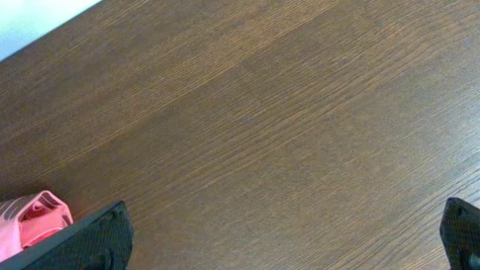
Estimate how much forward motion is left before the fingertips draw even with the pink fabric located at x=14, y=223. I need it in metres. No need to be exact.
roughly 0.15 meters
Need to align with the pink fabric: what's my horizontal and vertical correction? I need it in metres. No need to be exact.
left: 0.26 meters, down: 0.17 meters
